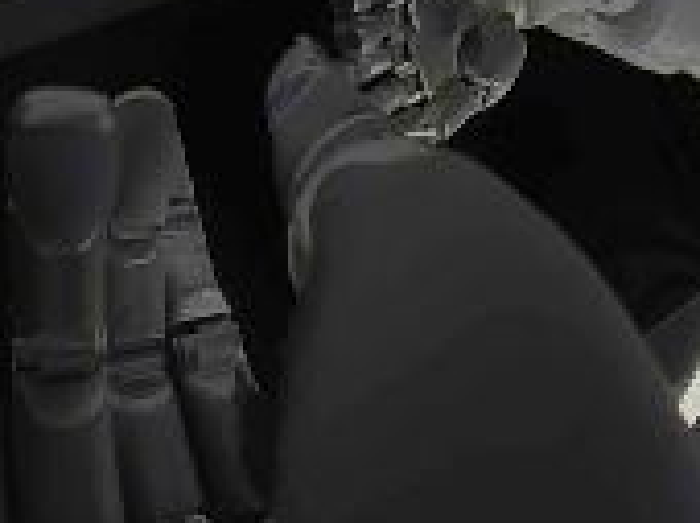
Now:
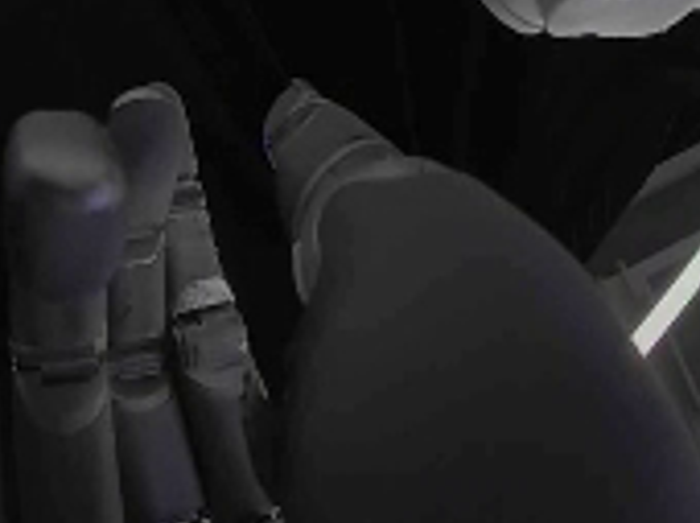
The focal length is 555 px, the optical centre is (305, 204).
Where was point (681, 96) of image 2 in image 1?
[645, 280]
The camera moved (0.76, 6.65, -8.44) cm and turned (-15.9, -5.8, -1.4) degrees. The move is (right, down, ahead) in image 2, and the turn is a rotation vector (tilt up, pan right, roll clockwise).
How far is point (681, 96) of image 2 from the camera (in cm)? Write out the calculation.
Same point in image 1: (645, 280)
Lens distortion: too large to triangulate
Estimated depth: about 121.9 cm
